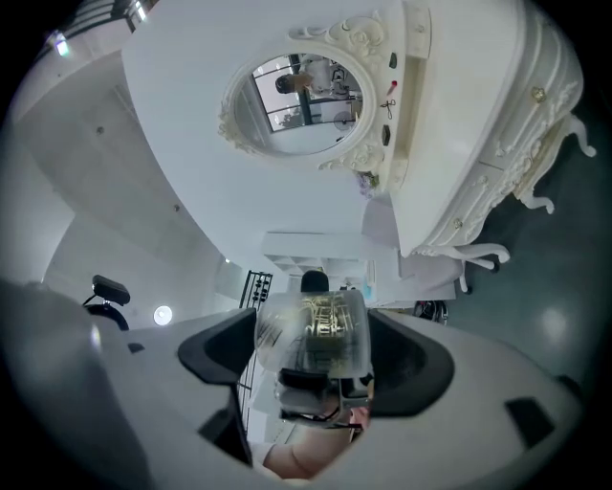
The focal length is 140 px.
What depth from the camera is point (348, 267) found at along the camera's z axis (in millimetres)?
1777

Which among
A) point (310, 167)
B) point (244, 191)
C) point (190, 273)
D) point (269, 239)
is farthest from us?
point (190, 273)

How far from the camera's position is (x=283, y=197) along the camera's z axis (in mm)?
1010

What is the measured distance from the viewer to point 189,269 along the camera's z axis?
11.928 ft

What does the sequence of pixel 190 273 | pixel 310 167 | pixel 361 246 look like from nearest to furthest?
pixel 310 167 → pixel 361 246 → pixel 190 273

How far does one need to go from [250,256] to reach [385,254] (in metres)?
2.107

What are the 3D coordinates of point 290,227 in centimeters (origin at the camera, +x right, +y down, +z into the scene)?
(-17.1, -14.9, 136.4)

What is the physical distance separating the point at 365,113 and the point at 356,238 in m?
0.996

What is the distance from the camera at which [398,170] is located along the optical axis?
50.1cm

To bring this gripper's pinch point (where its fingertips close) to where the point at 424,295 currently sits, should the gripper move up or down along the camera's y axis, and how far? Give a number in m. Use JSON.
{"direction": "down", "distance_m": 0.353}

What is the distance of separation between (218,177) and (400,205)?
1.162m

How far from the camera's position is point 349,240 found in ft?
4.203

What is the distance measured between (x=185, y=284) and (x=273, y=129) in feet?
16.117

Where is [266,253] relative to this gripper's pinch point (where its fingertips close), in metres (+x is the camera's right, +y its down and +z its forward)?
(-0.412, 0.050, 1.303)

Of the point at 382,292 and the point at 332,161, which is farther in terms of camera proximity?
the point at 382,292

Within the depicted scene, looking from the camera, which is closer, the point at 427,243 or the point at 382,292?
the point at 427,243

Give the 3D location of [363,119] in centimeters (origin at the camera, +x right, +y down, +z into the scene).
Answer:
(21.5, -47.7, 43.5)

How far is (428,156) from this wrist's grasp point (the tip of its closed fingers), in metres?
0.540

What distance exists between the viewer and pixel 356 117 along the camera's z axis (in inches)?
18.62

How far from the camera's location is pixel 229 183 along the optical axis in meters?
0.941

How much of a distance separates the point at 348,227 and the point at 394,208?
53.6cm

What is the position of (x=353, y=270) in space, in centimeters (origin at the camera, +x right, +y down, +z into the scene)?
(56.8, 34.6, 175.1)

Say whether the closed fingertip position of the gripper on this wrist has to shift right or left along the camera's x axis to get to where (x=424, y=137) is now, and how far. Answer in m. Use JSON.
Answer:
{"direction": "right", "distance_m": 0.379}

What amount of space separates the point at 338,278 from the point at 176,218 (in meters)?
4.675

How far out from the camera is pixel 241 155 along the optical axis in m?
0.710

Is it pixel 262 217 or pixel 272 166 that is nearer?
pixel 272 166

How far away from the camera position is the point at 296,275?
2.050 metres
